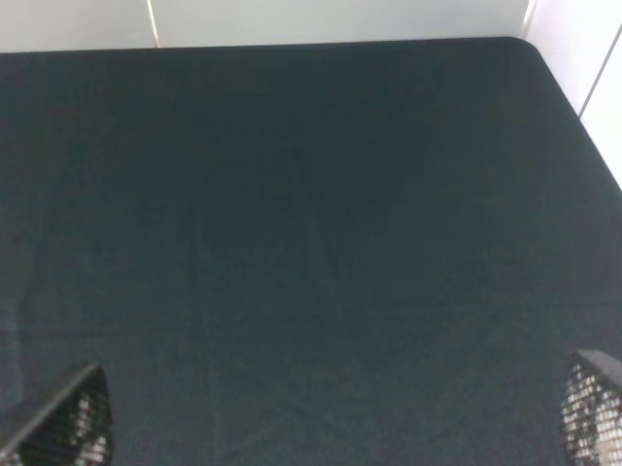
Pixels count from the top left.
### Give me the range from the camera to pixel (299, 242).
470 mm

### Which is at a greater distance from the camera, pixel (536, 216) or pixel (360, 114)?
pixel (360, 114)

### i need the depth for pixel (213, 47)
654 mm

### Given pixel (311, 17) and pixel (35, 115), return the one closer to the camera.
pixel (35, 115)

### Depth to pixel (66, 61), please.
620 mm

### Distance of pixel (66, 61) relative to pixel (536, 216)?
488 mm

